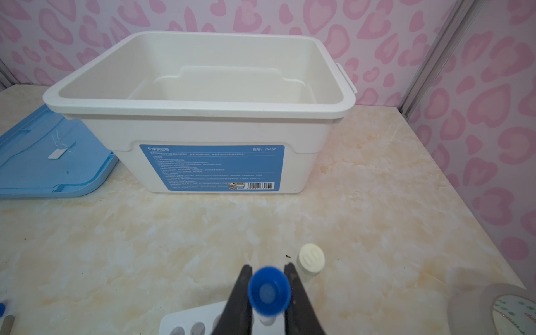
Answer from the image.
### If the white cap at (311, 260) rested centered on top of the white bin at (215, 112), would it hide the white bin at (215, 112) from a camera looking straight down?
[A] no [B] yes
A

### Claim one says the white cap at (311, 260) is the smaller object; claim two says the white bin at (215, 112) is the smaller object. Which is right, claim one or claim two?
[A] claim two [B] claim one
B

